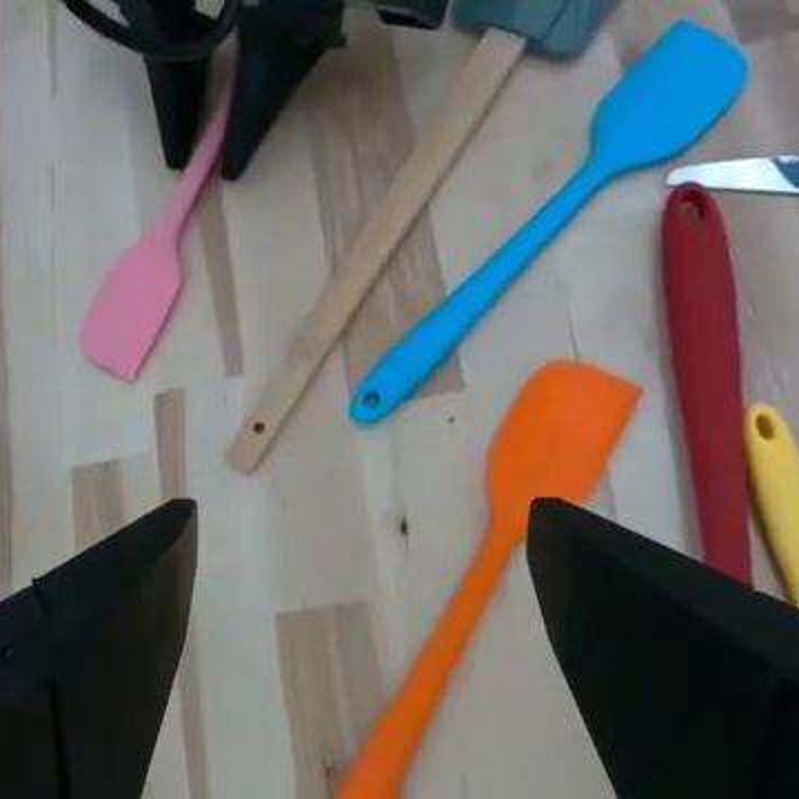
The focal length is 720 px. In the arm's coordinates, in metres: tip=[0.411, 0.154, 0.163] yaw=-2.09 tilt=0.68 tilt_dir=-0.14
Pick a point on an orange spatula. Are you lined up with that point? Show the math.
Orange spatula: at (491, 547)
Going straight down, the gripper lands at: (456, 565)
Error right in the picture ≈ 0.014 m
Error up in the picture ≈ 0.007 m
Picture right, in the arm's axes = (cos(yaw), sin(yaw)) = (cos(-2.09), sin(-2.09)) = (-0.496, -0.868)
Picture up, in the arm's axes = (-sin(yaw), cos(yaw)) = (0.868, -0.496)
Move = error right * picture right + error up * picture up = 0.014 * (-0.496, -0.868) + 0.007 * (0.868, -0.496) = (-0.001, -0.016) m
New position = tip + move = (0.411, 0.154) + (-0.001, -0.016) = (0.410, 0.138) m
Distance to move = sqrt((-0.001)^2 + (-0.016)^2) = 0.016 m
Lined up (within 0.02 m)? 0.016 < 0.02, so yes
